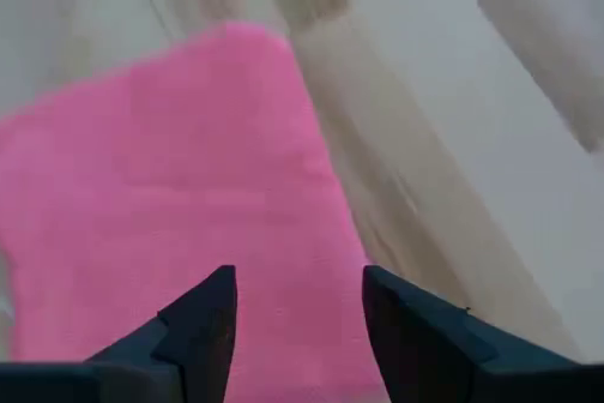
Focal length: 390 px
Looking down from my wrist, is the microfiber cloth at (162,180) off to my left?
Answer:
Yes
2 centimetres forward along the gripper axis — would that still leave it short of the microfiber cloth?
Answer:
Yes
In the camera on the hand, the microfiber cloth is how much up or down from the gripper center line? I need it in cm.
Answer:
1.7 centimetres up
